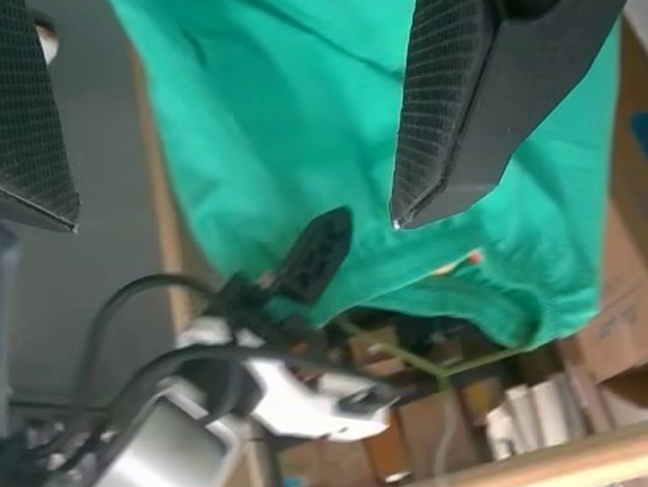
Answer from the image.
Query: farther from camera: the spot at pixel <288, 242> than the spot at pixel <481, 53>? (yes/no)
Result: yes
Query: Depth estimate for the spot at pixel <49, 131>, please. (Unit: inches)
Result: 3.8 inches
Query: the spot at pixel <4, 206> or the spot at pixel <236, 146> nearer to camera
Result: the spot at pixel <4, 206>
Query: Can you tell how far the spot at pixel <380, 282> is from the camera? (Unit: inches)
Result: 14.2 inches
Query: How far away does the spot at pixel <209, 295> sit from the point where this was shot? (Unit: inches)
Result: 12.7 inches
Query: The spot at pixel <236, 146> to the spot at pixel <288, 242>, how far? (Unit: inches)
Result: 2.5 inches
